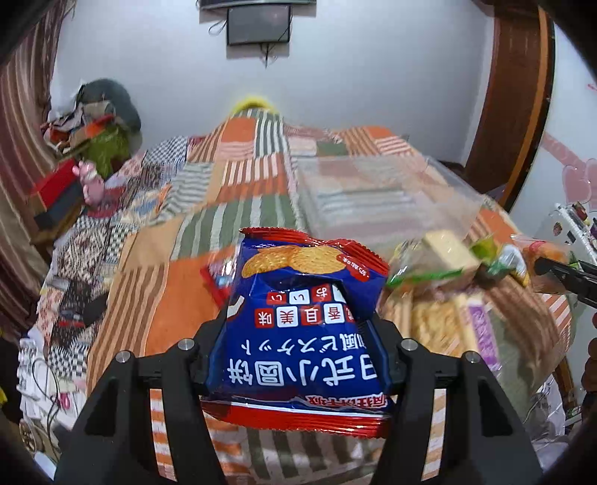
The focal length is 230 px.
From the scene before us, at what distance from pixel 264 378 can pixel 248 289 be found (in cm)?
3.7

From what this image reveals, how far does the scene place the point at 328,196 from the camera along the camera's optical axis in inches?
15.41

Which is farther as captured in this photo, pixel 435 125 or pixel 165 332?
pixel 435 125

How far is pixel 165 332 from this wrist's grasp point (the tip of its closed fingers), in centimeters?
19.1

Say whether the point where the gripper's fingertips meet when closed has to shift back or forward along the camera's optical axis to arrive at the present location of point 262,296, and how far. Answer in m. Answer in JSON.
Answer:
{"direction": "back", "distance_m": 0.044}

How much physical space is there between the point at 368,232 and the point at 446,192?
173 millimetres

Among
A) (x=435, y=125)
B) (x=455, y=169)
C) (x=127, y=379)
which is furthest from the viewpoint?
(x=455, y=169)

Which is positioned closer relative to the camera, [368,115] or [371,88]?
[371,88]

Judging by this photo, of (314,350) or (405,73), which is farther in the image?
(405,73)

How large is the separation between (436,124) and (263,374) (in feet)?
7.519

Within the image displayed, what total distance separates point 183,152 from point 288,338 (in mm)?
1038

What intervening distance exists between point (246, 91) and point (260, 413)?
1.670 metres

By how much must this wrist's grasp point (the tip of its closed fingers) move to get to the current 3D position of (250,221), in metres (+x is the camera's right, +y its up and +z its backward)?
(-0.074, 0.064, -0.212)

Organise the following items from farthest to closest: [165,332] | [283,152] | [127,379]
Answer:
[283,152] > [165,332] > [127,379]

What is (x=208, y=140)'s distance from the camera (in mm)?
684

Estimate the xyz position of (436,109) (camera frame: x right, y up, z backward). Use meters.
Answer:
(1.207, 1.165, -1.508)

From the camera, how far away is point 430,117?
5.144 feet

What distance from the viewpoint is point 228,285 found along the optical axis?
234 mm

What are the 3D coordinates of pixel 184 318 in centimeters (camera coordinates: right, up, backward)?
(-13.4, -9.1, -23.3)

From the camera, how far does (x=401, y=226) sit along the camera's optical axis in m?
0.316

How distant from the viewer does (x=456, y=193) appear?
307 millimetres

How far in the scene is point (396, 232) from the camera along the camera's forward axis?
0.303 metres

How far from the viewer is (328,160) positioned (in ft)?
1.133

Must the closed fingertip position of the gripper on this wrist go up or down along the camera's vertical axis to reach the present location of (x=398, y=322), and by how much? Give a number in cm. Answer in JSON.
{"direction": "down", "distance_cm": 3.1}

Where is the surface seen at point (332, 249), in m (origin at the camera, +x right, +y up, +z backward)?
(0.015, -0.004, -0.104)

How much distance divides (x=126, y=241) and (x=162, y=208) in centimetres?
11.6

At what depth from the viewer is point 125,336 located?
214mm
